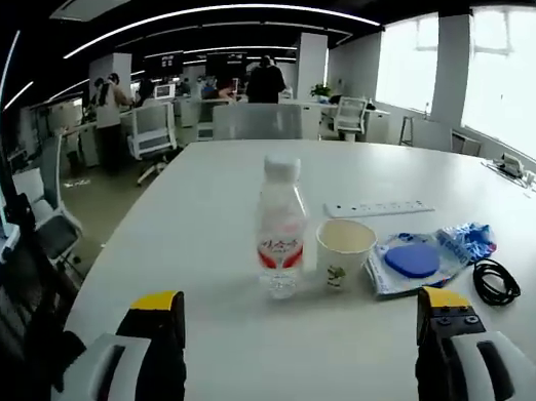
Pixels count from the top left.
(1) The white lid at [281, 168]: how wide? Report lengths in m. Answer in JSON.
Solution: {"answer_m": 0.022}
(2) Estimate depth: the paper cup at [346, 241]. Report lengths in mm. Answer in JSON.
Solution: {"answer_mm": 279}
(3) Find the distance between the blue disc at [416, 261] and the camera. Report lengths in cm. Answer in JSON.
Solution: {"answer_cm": 30.3}
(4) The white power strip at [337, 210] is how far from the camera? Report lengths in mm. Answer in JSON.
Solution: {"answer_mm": 447}
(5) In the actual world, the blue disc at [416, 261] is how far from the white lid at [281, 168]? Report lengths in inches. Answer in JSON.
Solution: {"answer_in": 10.5}
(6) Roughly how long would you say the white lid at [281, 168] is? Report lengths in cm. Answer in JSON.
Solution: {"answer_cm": 3.0}
